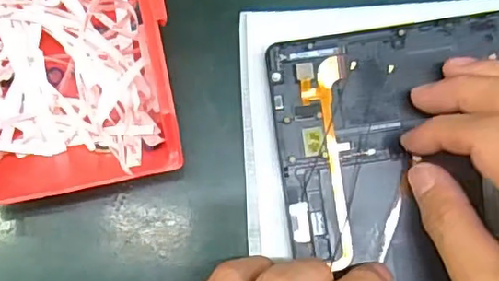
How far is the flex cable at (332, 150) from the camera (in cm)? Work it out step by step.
Edges: (320, 63), (337, 271)
Physical span ≈ 10.7 cm
Span in the image = √((337 - 320)² + (271 - 63)²) = 209 px
Focal length ≈ 560 px
Depth = focal length × physical span / span in the image = 560 × 10.7 / 209 = 28.7 cm
